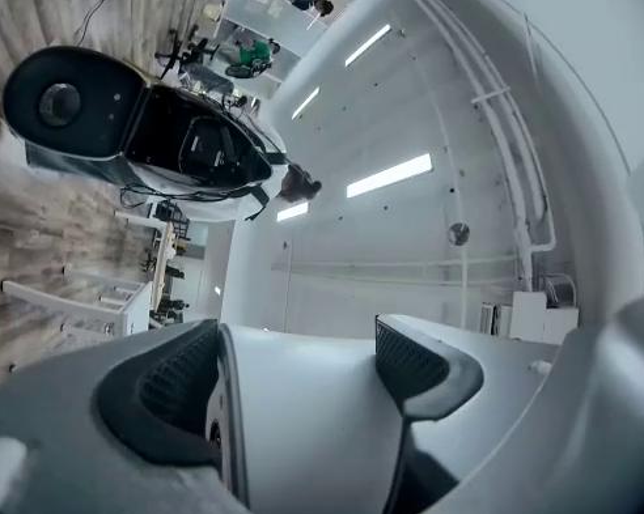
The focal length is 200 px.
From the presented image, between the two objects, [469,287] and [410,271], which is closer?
[469,287]

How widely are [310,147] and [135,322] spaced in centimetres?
530.2

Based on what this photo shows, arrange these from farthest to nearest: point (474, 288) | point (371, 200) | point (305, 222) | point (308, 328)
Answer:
1. point (305, 222)
2. point (308, 328)
3. point (371, 200)
4. point (474, 288)

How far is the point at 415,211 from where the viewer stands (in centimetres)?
248.3

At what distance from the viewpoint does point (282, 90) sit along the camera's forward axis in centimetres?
426.6

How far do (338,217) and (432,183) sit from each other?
1.760 m

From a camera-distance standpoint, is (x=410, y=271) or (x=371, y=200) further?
(x=371, y=200)

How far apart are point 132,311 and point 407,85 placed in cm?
447.2

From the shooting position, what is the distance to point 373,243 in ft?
9.732

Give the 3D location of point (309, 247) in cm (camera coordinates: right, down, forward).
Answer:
(-26.2, -19.3, 422.1)

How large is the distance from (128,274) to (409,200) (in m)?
4.776

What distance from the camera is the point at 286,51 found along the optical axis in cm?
306.8

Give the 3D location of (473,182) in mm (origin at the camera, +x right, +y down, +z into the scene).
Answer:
(1750, -774, 1903)

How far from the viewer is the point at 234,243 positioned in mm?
4418

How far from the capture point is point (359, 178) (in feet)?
11.021

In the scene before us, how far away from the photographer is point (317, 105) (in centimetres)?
469.5

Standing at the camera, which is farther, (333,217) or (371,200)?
(333,217)

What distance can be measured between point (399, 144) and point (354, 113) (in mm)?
1686

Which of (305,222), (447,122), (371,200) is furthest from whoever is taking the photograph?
(305,222)

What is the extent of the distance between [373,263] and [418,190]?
115.9cm

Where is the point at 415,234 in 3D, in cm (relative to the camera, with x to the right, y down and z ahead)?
(121.0, -26.1, 246.3)

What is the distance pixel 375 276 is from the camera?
8.891ft

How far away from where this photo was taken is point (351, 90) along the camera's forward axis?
3667 mm
